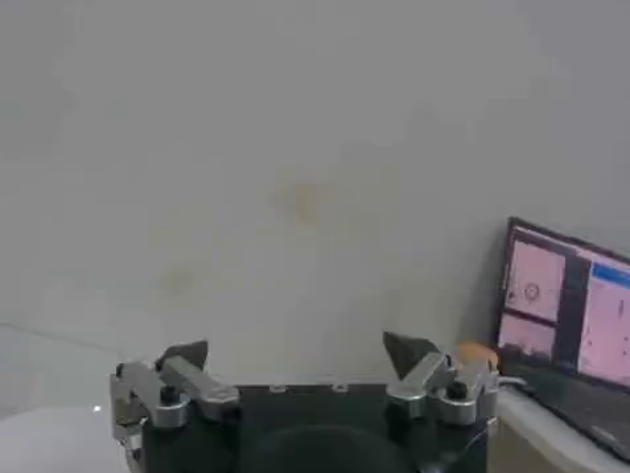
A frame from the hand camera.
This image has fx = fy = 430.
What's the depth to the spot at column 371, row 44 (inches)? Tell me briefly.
Estimated at 26.4 inches.
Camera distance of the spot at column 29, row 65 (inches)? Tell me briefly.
22.6 inches from the camera.
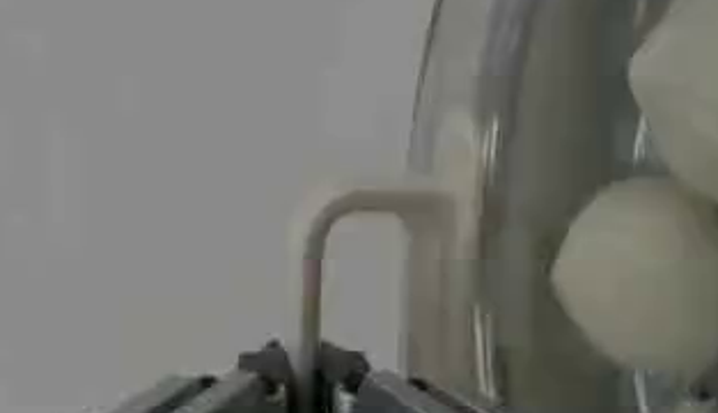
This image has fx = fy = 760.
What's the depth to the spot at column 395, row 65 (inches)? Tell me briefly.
Estimated at 19.2 inches.
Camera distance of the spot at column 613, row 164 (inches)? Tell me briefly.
12.8 inches from the camera.
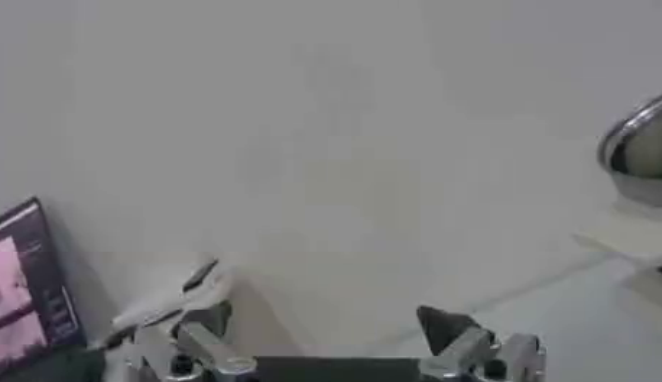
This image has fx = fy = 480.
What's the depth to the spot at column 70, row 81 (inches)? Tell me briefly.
Estimated at 27.3 inches.
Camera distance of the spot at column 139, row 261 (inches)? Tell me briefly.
29.3 inches from the camera.
